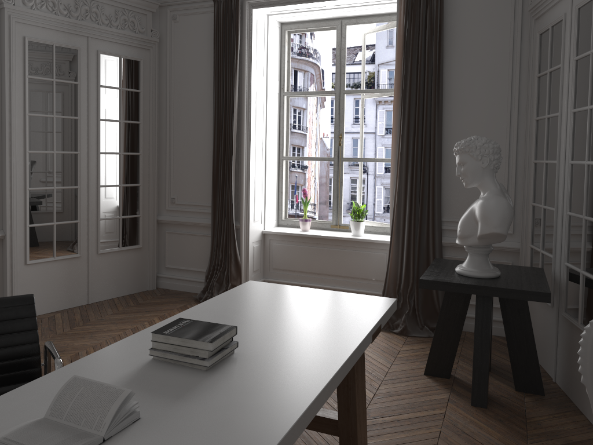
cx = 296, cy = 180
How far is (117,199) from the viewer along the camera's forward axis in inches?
209

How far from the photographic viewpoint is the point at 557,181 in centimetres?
354

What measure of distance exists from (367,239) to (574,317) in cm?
220

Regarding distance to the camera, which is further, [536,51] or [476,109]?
[476,109]

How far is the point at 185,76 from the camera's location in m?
5.57

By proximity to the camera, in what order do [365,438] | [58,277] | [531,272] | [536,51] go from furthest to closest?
[58,277]
[536,51]
[531,272]
[365,438]

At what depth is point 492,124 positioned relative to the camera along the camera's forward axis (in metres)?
4.39

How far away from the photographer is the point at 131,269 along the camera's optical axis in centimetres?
547

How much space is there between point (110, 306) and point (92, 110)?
1.93 metres

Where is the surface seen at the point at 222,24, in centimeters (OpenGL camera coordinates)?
(-76, 161, -524)

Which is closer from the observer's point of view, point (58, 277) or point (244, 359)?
point (244, 359)

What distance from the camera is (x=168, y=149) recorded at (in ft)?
18.6

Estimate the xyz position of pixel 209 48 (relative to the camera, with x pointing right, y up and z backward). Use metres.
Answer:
(-0.93, 1.40, -5.44)

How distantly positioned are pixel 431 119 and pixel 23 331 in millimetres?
3541

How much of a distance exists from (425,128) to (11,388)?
356cm

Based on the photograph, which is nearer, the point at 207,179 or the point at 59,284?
the point at 59,284

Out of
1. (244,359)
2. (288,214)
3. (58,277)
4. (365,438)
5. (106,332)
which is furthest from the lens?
(288,214)

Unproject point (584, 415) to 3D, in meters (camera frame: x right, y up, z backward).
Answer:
(1.71, -1.40, -3.05)

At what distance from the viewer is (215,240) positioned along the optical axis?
537cm

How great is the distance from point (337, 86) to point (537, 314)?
9.86 ft

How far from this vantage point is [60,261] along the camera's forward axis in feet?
15.9

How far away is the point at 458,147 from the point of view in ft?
11.2

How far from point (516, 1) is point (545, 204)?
1.75 meters
